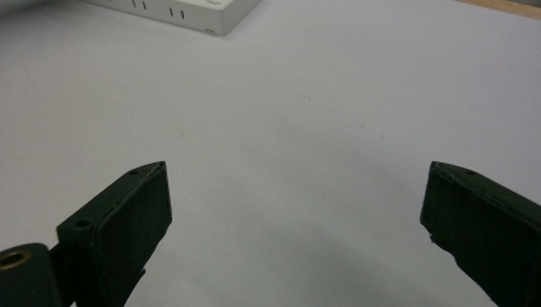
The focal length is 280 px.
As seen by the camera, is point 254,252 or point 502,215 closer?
point 502,215

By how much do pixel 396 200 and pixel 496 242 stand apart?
0.084 metres

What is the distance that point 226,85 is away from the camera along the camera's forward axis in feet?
0.681

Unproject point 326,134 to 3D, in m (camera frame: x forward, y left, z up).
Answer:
(0.179, -0.037, 0.012)

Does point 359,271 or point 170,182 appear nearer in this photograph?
point 359,271

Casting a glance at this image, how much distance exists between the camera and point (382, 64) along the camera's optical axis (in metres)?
0.226

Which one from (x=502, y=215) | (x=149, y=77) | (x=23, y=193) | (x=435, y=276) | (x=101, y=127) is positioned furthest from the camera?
(x=149, y=77)

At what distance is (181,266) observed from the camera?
129 mm

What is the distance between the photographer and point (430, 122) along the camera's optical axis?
18.7cm

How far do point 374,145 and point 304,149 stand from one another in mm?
45

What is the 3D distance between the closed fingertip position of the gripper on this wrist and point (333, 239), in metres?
0.048

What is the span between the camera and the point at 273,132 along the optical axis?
0.590ft

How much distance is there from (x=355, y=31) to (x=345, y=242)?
0.202 meters

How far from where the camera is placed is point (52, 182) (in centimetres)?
15.6

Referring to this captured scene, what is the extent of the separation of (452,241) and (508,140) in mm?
144

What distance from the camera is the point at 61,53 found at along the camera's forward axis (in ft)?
0.759

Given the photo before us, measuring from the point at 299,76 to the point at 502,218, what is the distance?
0.171 meters

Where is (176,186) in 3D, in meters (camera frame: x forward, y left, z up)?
(0.155, 0.052, -0.018)

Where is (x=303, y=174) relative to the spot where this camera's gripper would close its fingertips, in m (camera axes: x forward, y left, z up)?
(0.048, -0.010, -0.003)

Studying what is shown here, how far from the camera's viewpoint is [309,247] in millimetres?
135

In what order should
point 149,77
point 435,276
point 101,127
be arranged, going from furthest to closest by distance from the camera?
point 149,77
point 101,127
point 435,276

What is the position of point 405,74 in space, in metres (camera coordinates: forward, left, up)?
(0.217, -0.107, 0.063)

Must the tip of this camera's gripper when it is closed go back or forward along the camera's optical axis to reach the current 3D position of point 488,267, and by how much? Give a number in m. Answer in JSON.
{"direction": "back", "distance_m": 0.042}

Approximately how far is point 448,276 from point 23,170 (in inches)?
9.17

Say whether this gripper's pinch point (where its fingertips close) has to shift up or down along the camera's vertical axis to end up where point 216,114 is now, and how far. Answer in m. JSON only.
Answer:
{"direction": "up", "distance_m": 0.035}

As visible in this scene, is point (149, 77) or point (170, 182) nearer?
point (170, 182)

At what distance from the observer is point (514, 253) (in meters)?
0.064
